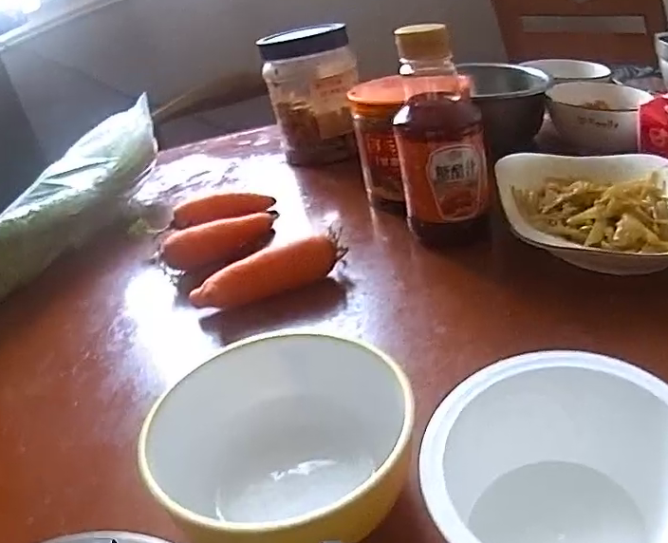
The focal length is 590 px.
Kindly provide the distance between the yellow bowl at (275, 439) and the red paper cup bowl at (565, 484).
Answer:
137 mm
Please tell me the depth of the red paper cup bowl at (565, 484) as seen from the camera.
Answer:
222 mm
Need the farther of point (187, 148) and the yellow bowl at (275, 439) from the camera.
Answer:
point (187, 148)
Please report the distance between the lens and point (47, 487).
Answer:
271 mm
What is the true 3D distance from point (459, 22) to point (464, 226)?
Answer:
1137 mm
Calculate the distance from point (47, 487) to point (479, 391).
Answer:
227 mm
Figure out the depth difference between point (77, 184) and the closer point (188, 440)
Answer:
280 mm
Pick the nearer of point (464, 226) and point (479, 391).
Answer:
point (479, 391)
